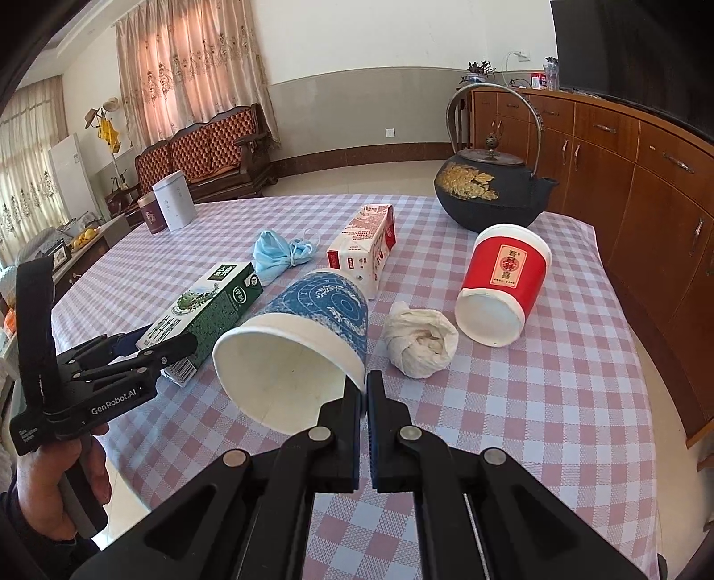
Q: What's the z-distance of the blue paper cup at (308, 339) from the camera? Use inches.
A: The camera is separated from the blue paper cup at (308, 339) by 4.0 inches.
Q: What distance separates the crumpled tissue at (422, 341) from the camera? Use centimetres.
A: From where the picture was taken, the crumpled tissue at (422, 341) is about 17.3 centimetres away.
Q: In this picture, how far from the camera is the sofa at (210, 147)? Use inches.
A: The range from the camera to the sofa at (210, 147) is 77.7 inches.
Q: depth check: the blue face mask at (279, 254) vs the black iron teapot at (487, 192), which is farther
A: Of the blue face mask at (279, 254) and the black iron teapot at (487, 192), the one sitting further away is the blue face mask.
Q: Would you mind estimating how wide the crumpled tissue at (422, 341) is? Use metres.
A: The breadth of the crumpled tissue at (422, 341) is about 0.050 metres.
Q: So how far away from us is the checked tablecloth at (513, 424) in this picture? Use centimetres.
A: The checked tablecloth at (513, 424) sits 14.1 centimetres from the camera.
